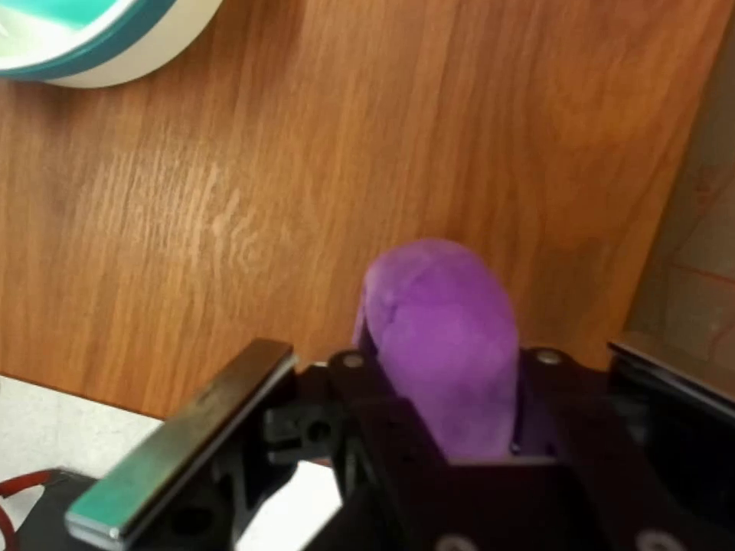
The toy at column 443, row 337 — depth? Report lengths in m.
0.137 m

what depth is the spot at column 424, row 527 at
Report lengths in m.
0.072 m

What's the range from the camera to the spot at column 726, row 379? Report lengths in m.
0.118 m

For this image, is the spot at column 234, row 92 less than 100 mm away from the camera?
No

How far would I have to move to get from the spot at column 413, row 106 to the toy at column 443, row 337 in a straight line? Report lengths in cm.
9.4 cm

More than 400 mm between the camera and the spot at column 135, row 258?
No

